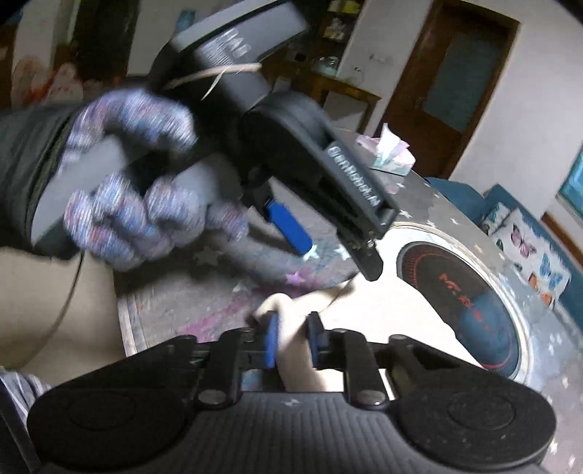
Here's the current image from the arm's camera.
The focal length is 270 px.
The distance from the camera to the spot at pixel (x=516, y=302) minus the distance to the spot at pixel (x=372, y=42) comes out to -1.672 meters.
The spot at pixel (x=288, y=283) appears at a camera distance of 0.222 meters.
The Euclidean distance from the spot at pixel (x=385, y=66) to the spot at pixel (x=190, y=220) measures 2.727 meters.
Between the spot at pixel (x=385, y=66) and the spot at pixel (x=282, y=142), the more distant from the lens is the spot at pixel (x=385, y=66).
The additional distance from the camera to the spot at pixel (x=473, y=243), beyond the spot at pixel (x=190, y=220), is 0.334 meters.
